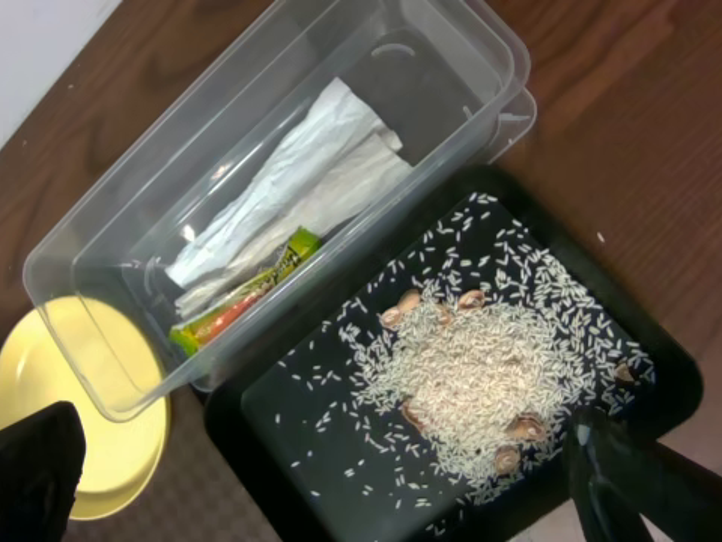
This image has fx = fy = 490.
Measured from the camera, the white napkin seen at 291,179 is 14.0 inches away.
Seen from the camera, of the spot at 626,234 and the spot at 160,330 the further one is the spot at 160,330.
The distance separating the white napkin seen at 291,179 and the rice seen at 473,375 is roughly 7.4 inches.
